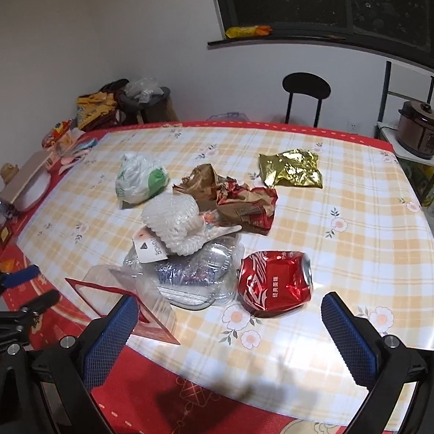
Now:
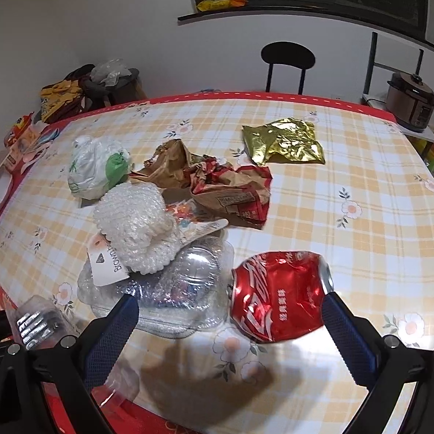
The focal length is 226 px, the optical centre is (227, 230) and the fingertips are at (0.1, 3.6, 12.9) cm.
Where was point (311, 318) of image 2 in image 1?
[295, 298]
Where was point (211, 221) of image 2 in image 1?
[229, 226]
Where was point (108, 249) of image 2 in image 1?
[150, 240]
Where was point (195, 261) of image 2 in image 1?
[215, 253]
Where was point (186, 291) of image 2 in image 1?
[208, 271]
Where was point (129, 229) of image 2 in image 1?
[174, 223]
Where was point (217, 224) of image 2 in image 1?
[234, 228]
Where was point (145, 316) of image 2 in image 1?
[174, 290]
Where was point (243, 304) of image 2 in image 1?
[246, 281]
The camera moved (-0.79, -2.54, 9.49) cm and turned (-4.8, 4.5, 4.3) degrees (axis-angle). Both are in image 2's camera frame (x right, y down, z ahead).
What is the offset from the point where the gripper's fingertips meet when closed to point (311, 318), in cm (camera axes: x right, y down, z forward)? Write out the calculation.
In image 1: (295, 298)
Lens distortion: too large to triangulate
Depth ≈ 18.6 cm
Right of the camera ≈ 7.8 cm
Down from the camera ≈ 8.1 cm
Offset = (right, down, depth) - fingertips = (7.8, 8.1, 18.6) - (0.1, 3.6, 12.9) = (7.7, 4.5, 5.7) cm
If I closed now, would that point be between the fingertips? no
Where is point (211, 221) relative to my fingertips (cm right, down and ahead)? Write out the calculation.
In image 1: (229, 226)
Lens distortion: too large to triangulate
Depth ≈ 27.7 cm
Right of the camera = (x - centre x) × depth / focal length = (211 - 227) × 27.7 / 226 = -2.0 cm
Down from the camera = (y - centre y) × depth / focal length = (221 - 230) × 27.7 / 226 = -1.1 cm
Offset = (right, down, depth) - fingertips = (-2.0, -1.1, 27.7) - (0.1, 3.6, 12.9) = (-2.1, -4.7, 14.8) cm
If I closed now, would that point be between the fingertips? no
